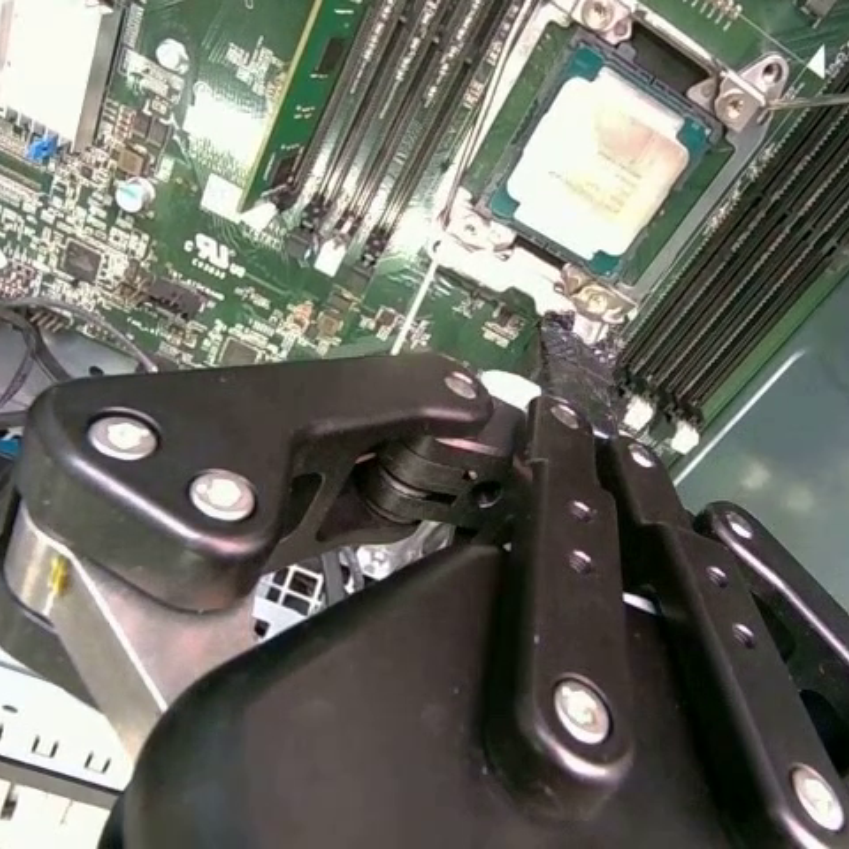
Q: For this image, determine the depth of the cpu. (Unit: inches) Number only.
A: 8.0
Q: Before I pick it up, is the cpu wider than 4 inches?
A: No.
